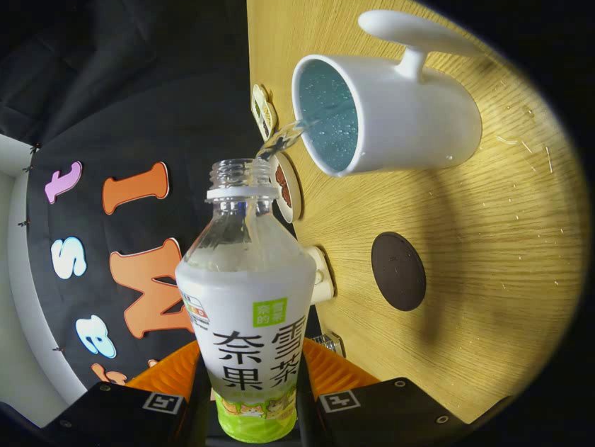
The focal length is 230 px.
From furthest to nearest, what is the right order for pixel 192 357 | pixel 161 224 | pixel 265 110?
1. pixel 161 224
2. pixel 265 110
3. pixel 192 357

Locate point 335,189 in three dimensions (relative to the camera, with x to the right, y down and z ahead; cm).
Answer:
(6.1, -6.1, 35.9)

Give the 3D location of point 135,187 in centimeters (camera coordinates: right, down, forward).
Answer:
(-59.9, -17.3, 71.3)

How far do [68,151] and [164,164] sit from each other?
2.323ft

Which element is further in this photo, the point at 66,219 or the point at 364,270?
the point at 66,219

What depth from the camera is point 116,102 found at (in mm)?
790

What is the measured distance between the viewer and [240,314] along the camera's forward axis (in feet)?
0.24

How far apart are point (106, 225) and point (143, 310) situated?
0.40 m

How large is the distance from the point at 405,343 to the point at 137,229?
0.84 meters

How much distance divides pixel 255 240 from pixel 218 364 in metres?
0.07

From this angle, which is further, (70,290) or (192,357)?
(70,290)

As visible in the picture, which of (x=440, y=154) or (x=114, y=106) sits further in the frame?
(x=114, y=106)

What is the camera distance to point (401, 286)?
23.9cm

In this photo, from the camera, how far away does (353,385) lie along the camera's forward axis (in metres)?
0.08

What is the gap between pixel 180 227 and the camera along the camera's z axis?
0.70 metres

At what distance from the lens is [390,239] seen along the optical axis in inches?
9.82

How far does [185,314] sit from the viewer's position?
0.63 m

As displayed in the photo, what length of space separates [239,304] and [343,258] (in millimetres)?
334

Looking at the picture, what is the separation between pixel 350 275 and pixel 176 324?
0.60 metres

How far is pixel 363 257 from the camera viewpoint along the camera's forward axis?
0.32 metres

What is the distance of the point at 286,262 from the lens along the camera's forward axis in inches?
3.28

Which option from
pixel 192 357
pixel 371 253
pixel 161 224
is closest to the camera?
pixel 192 357

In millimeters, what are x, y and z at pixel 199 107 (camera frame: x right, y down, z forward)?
(-391, -597, 830)
